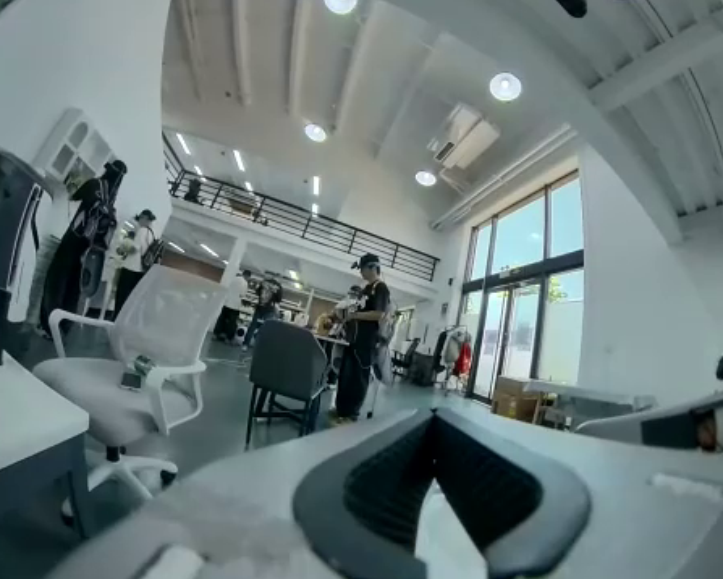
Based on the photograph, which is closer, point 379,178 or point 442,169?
point 442,169

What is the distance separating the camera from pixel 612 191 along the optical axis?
1924mm

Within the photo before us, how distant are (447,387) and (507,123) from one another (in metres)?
5.415

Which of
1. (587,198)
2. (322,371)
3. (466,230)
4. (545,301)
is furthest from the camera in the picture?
(466,230)

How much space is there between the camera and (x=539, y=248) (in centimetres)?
338.3

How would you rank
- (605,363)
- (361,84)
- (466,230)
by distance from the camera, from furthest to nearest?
(466,230) > (361,84) > (605,363)

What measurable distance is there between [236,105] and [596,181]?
8.441 meters

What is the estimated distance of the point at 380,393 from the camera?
3.631 meters

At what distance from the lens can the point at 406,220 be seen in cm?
660.5

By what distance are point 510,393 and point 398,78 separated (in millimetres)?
5986

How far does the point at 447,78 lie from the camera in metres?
3.422

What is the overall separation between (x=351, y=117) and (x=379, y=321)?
18.526 ft

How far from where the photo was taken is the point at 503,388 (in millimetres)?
2597

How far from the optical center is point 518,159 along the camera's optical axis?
346.5 cm

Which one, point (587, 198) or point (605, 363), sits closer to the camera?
point (605, 363)

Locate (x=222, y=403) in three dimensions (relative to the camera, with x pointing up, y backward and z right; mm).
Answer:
(-900, -1837, -1151)

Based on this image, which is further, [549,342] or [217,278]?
[217,278]

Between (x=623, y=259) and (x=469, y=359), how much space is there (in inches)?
124.51

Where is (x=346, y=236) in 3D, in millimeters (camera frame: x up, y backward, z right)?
(1351, -6298, -397)

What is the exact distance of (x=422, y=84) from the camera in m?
3.785

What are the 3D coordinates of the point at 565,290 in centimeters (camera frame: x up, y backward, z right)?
(-3.0, -276.3, 295.5)

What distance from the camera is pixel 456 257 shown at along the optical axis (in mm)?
5623

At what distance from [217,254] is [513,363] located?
757.9cm
